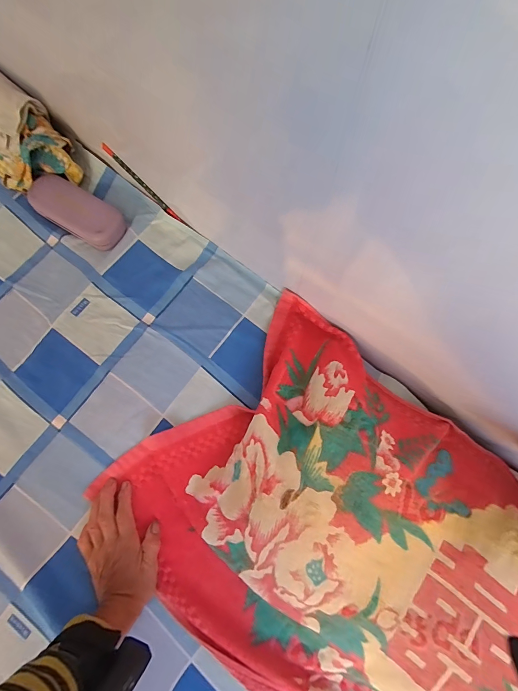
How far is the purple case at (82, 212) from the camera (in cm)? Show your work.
Opposite edges: (32, 184), (122, 238)
Physical size ≈ 17.4 cm
Size in pixels = √((122 − 32)² + (238 − 184)²) = 105 px
Focal length ≈ 330 px
Depth = focal length × physical size / size in pixels = 330 × 17.4 / 105 = 54.7 cm
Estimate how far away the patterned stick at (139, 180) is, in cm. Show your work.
Opposite edges: (101, 143), (185, 225)
Physical size ≈ 19.0 cm
Size in pixels = √((185 − 101)² + (225 − 143)²) = 117 px
Depth = focal length × physical size / size in pixels = 330 × 19.0 / 117 = 53.6 cm
